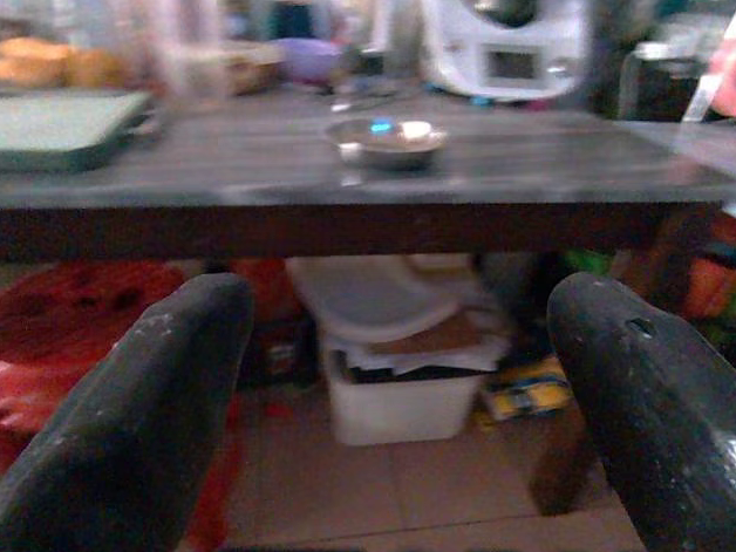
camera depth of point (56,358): 584 mm
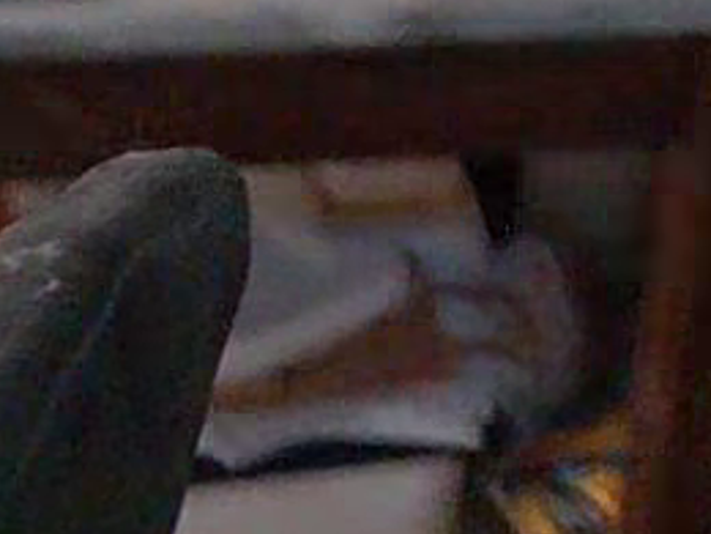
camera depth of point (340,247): 1008 mm
